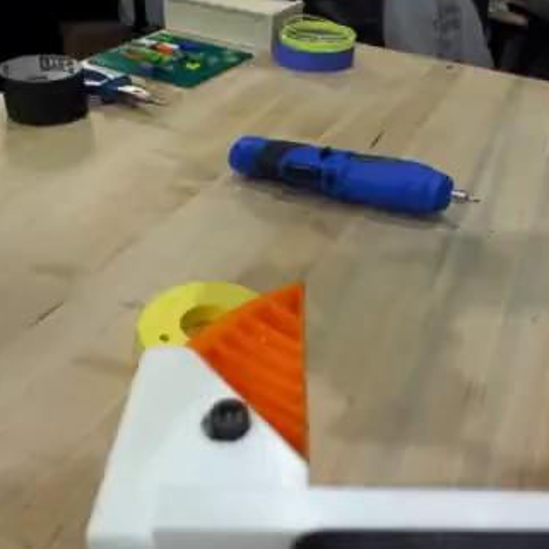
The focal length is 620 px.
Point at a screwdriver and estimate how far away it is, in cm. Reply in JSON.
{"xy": [395, 185], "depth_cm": 54.1}
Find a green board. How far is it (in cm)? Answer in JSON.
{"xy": [190, 60], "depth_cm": 85.7}
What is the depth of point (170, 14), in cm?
97.9
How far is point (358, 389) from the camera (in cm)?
38.8
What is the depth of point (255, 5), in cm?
92.5
